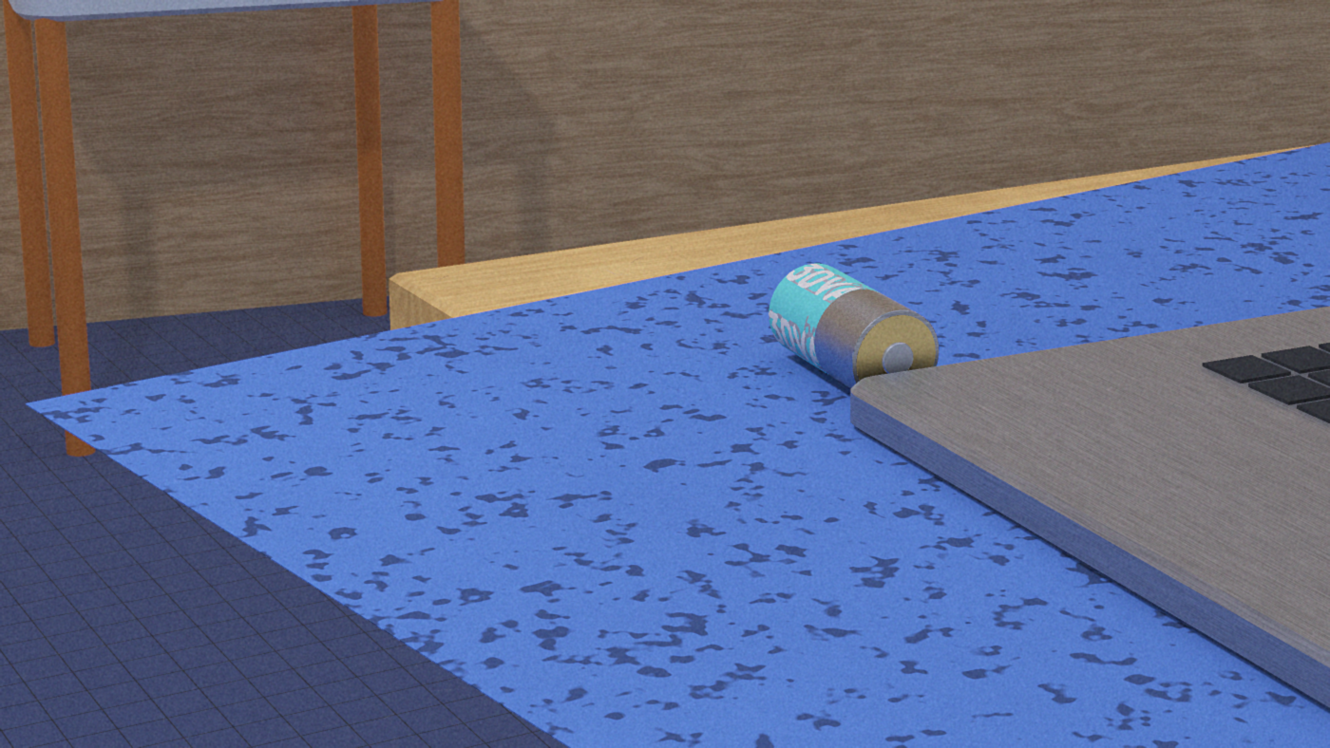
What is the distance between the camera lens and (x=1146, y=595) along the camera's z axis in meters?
0.55

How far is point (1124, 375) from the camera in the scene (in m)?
0.66

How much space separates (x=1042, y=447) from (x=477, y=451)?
14.0 cm

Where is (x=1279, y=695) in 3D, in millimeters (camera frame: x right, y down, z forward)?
(121, 63, 505)

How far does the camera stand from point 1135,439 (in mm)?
613

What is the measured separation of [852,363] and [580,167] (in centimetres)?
244.5

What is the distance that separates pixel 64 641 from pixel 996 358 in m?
1.55

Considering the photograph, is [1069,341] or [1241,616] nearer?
[1241,616]

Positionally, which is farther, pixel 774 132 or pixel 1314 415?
pixel 774 132

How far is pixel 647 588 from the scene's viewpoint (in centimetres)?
55.6

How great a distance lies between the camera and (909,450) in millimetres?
629

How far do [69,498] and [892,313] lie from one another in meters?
1.86

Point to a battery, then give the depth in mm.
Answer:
(848,326), 670 mm

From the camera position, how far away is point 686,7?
3076mm

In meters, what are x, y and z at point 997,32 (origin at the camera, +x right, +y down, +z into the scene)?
(0.417, -0.428, 3.219)

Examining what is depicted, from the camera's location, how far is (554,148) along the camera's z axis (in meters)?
3.08

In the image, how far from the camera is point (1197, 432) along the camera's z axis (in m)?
0.62

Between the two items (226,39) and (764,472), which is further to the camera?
(226,39)
